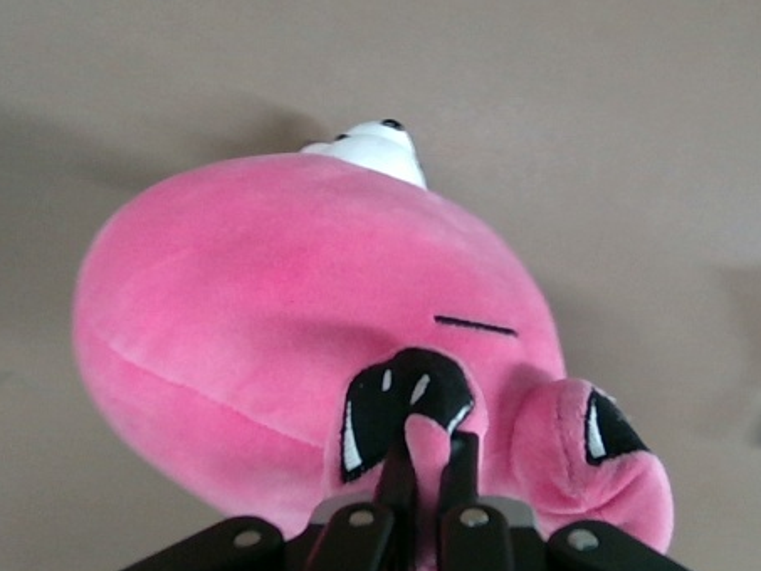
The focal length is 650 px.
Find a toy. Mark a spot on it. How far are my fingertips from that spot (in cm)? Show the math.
Where the fingertips would meet: at (433, 493), depth: about 16.4 cm
Toy: at (288, 311), depth: about 19.5 cm
Forward = object depth - fingertip depth = 19.5 - 16.4 = 3.1 cm
Right of the fingertips: about -4.5 cm
Down from the fingertips: about -4.3 cm
Total distance = sqrt(forward^2 + right^2 + down^2) = sqrt(3.1^2 + (-4.5)^2 + (-4.3)^2) = 7.0 cm
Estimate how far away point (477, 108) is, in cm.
64.8
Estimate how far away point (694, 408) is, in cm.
88.8
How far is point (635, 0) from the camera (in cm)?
69.8
